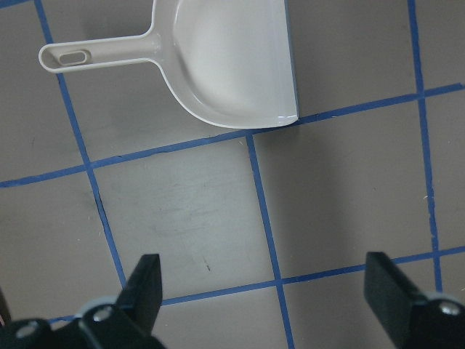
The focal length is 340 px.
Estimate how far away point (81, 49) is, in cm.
37.8
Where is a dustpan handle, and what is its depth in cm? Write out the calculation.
Location: (63, 57)
Opposite edges: (39, 60), (159, 45)
Apparent span = sqrt((159 - 39)^2 + (60 - 45)^2) = 121 px
Real span: about 13.0 cm
Depth = focal length * real span / apparent span = 340 * 13.0 / 121 = 36.5 cm
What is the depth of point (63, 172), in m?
0.49
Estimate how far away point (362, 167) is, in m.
0.48
